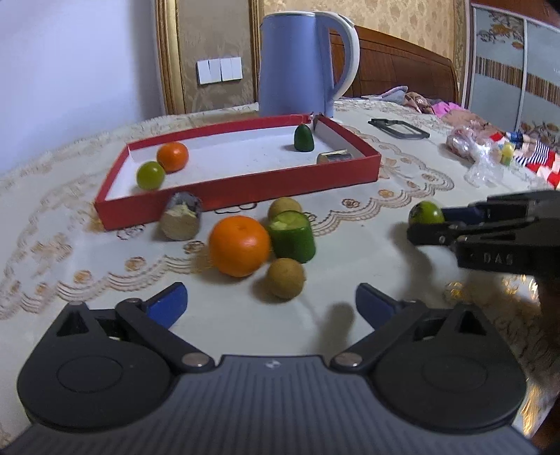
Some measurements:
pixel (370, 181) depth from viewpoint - 0.30 meters
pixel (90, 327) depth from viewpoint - 0.07 meters
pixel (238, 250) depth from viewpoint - 0.17 meters
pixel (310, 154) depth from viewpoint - 0.36 meters
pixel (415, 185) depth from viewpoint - 0.29 meters
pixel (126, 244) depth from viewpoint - 0.22 meters
